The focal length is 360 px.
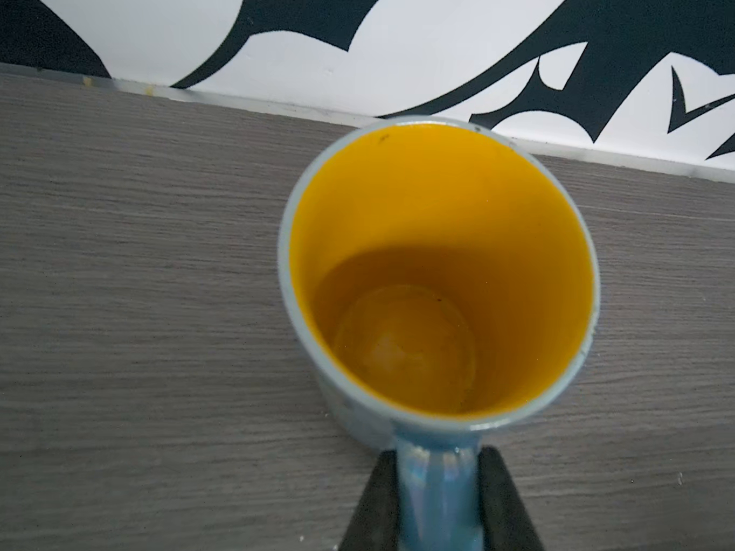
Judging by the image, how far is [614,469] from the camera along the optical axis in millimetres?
177

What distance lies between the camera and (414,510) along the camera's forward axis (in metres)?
0.08

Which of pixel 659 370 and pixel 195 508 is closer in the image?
pixel 195 508

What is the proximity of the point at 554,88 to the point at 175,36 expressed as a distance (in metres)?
0.27

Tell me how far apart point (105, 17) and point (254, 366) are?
229mm

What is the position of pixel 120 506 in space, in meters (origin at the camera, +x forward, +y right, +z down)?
(0.172, -0.097, 0.087)

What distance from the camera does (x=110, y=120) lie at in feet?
0.82

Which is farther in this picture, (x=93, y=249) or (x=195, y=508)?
(x=93, y=249)

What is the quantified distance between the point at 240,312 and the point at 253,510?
0.283 ft

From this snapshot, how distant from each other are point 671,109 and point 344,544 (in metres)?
0.36

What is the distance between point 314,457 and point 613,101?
0.32 metres

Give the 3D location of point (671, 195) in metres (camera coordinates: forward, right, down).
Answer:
(0.257, 0.253, -0.063)

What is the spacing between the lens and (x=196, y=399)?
0.618 feet

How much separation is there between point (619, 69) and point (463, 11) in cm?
12.9

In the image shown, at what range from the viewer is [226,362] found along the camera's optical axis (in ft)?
0.64

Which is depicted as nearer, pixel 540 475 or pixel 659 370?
pixel 540 475

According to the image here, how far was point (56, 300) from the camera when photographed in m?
0.20

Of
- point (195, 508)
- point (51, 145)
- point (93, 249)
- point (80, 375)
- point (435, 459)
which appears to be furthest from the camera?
point (51, 145)

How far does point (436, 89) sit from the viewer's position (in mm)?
269

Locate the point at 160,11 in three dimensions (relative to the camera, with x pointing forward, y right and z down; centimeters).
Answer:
(24.9, -12.4, -15.4)

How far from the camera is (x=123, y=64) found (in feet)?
0.93

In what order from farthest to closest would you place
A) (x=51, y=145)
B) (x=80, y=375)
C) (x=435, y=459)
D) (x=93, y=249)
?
(x=51, y=145), (x=93, y=249), (x=80, y=375), (x=435, y=459)

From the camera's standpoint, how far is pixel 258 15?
242mm
